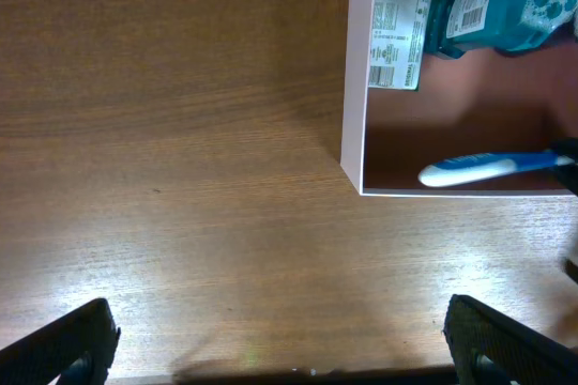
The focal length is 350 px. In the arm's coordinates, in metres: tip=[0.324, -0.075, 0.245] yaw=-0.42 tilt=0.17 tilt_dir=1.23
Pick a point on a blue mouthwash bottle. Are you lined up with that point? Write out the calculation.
Blue mouthwash bottle: at (511, 26)
Where the gripper would land: (288, 154)
Offset right in the picture ≈ 0.121 m
Offset up in the picture ≈ 0.097 m
Picture right, in the arm's axes = (cos(yaw), sin(yaw)) = (cos(-0.42), sin(-0.42)) = (0.913, -0.408)
Picture up, in the arm's axes = (-sin(yaw), cos(yaw)) = (0.408, 0.913)
Move = offset right · picture right + offset up · picture up = 0.121 · (0.913, -0.408) + 0.097 · (0.408, 0.913) = (0.150, 0.039) m
New position = tip + move = (0.324, -0.075) + (0.150, 0.039) = (0.474, -0.036) m
Distance to move = √(0.150² + 0.039²) = 0.155 m
Lined up (within 0.02 m)? 0.155 ≥ 0.02, so no
